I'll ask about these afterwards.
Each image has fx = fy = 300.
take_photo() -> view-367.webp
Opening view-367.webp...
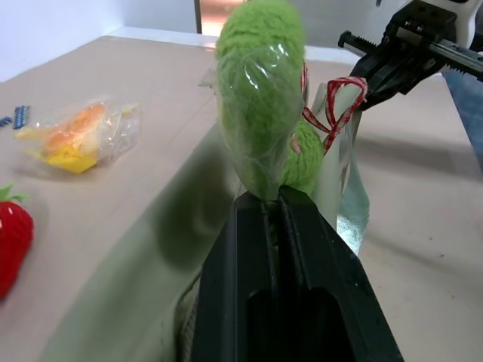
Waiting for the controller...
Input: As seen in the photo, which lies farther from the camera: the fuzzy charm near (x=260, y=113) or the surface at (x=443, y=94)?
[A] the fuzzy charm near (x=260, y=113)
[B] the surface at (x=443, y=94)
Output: [B] the surface at (x=443, y=94)
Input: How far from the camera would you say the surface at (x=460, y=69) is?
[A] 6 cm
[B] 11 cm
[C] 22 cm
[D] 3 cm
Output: [C] 22 cm
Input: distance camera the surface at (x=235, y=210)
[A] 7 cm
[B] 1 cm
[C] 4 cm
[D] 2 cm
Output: [A] 7 cm
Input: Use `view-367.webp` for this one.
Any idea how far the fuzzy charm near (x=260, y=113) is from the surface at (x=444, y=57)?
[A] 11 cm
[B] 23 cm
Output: [B] 23 cm
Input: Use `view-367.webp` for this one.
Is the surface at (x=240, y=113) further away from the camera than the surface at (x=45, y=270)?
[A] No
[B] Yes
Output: [A] No
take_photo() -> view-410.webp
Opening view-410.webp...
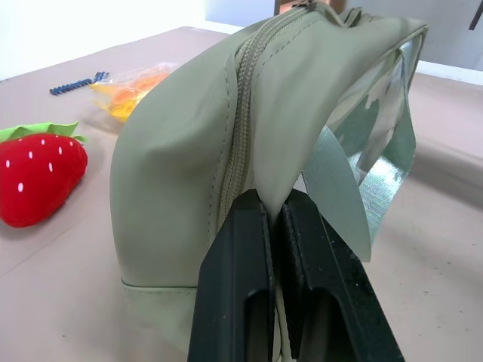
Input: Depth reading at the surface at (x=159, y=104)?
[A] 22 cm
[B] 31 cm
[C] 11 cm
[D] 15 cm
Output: [C] 11 cm
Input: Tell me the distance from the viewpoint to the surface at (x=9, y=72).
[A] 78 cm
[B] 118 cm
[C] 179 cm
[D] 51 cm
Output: [D] 51 cm
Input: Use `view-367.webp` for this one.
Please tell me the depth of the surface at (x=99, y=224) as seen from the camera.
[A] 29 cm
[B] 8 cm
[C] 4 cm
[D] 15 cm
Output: [A] 29 cm
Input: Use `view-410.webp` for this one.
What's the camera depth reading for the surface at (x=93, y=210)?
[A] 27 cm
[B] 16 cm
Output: [A] 27 cm
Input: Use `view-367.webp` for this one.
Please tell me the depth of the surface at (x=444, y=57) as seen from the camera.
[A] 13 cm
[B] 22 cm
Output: [B] 22 cm
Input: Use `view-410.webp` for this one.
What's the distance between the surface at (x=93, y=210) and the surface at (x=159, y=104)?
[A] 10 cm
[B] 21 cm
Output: [B] 21 cm
